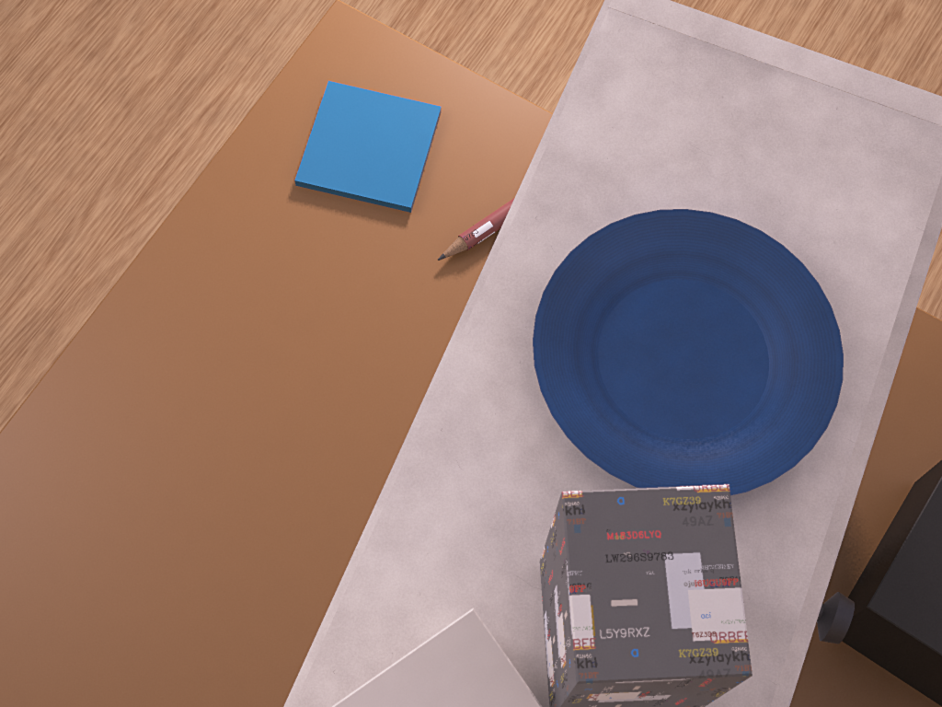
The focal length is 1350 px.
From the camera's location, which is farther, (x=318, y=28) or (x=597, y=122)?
(x=318, y=28)

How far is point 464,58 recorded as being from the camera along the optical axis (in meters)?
1.975

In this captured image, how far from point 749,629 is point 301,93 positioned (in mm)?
666

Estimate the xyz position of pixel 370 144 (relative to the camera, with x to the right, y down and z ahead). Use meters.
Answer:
(-0.082, -0.171, 1.097)

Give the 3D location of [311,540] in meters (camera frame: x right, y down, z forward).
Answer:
(-0.117, 0.137, 0.985)

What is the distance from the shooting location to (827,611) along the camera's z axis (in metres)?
0.709

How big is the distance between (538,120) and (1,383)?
3.185ft

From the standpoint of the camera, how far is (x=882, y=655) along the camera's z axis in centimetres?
93.9

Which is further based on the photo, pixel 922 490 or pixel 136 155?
pixel 136 155

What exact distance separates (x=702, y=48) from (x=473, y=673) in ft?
1.201

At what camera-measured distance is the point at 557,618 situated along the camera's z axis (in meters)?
0.555

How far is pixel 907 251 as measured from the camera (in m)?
0.694

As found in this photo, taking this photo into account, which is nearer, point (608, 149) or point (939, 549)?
point (608, 149)

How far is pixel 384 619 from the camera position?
61.9 centimetres

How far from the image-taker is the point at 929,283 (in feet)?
6.098

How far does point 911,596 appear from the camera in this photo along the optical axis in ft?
2.897

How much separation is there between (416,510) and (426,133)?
0.529 metres
